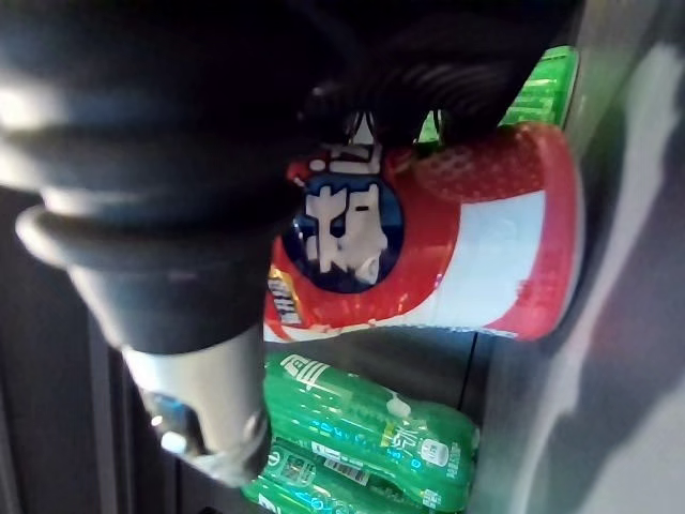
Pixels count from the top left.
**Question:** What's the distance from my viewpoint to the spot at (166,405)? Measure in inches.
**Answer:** 2.8

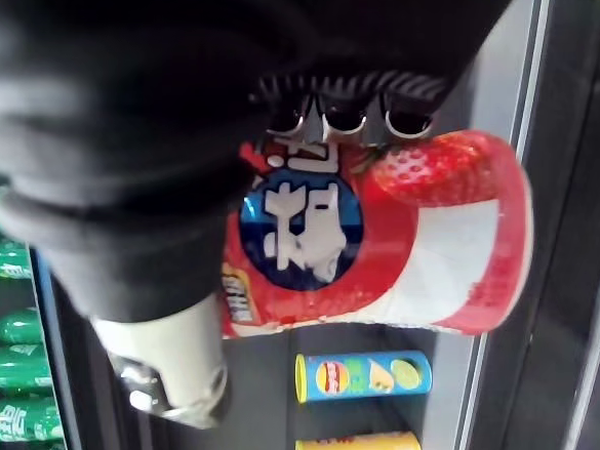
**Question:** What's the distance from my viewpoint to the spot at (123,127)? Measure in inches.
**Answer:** 1.7

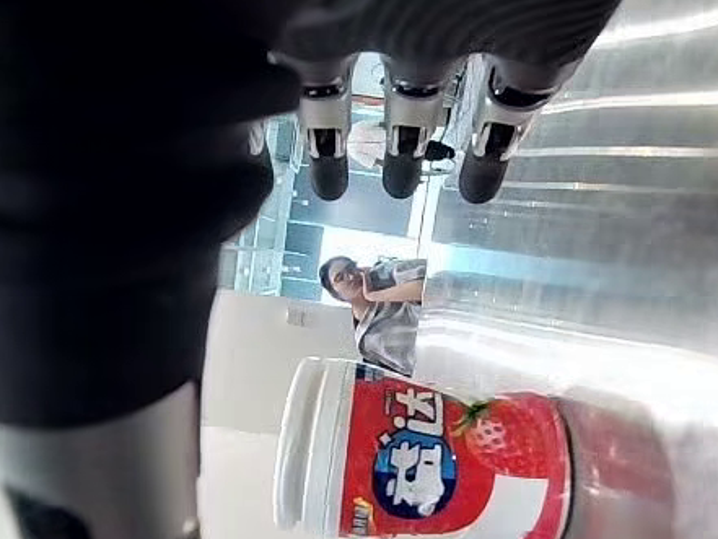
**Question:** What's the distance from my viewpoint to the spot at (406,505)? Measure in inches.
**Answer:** 6.0

